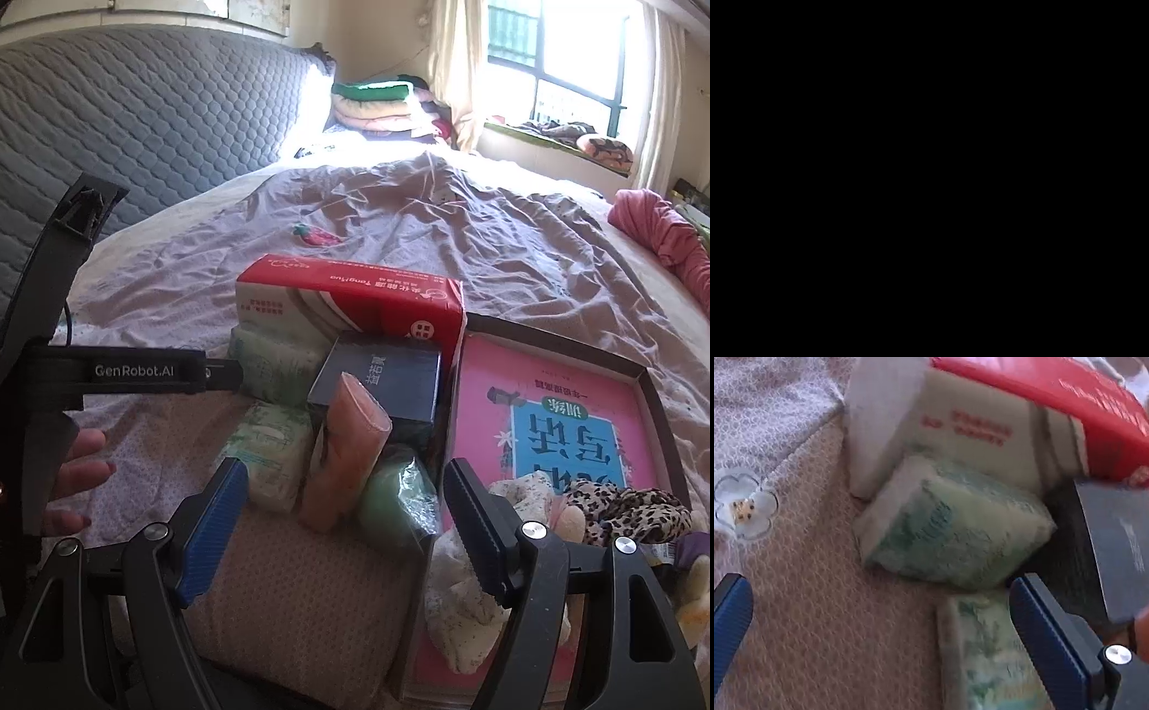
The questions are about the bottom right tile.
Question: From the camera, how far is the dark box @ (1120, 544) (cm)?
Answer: Roughly 17 cm

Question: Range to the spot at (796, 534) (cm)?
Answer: Roughly 15 cm

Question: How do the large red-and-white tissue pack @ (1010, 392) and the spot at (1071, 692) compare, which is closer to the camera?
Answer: The spot at (1071, 692)

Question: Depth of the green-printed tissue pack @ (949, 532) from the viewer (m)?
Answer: Roughly 0.14 m

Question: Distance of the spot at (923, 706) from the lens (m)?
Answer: Roughly 0.15 m

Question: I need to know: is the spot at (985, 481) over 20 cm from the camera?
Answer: No

